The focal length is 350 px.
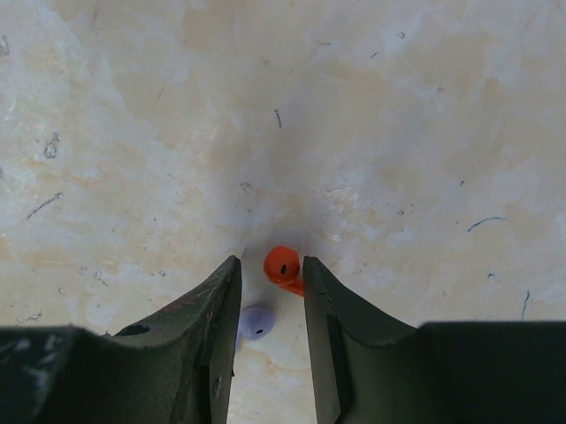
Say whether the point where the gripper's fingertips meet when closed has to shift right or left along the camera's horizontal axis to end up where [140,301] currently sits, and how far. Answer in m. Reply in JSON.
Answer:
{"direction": "left", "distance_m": 0.062}

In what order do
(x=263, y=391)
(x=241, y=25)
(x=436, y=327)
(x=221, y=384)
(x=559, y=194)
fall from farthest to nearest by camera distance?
1. (x=263, y=391)
2. (x=559, y=194)
3. (x=241, y=25)
4. (x=221, y=384)
5. (x=436, y=327)

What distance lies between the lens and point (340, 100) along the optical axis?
137mm

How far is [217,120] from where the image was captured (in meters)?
0.137

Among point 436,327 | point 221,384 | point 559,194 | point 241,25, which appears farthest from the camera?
point 559,194

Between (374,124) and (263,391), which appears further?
(263,391)

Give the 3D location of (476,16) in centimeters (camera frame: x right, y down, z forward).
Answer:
(7.3, -7.6, 13.0)

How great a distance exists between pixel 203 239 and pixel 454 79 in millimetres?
122

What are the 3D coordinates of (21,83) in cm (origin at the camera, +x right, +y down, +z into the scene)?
(-9.9, -5.0, 12.9)

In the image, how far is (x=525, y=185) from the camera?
0.151m

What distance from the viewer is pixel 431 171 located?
0.147m

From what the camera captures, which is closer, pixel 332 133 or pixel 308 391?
pixel 332 133

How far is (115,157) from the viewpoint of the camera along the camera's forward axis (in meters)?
0.139

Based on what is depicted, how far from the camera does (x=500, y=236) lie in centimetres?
15.7

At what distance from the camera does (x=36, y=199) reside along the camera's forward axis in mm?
142

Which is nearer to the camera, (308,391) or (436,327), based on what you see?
(436,327)

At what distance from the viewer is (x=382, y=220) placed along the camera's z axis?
0.152 m

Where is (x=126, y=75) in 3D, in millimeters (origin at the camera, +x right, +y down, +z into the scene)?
(-59, -53, 130)

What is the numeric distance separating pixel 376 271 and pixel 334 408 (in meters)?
0.094

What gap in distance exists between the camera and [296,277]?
0.501 feet

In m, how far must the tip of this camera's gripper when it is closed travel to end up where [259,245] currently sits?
0.010

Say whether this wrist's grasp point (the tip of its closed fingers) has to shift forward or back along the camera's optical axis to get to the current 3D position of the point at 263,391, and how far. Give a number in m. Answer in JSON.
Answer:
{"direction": "forward", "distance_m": 0.027}

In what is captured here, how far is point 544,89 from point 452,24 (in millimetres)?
48

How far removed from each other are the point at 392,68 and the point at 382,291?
97 mm

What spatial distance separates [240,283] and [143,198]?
54 millimetres

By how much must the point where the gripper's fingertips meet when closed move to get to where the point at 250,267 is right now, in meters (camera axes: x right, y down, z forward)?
(-0.011, 0.003, 0.007)

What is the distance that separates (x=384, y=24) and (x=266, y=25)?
0.145ft
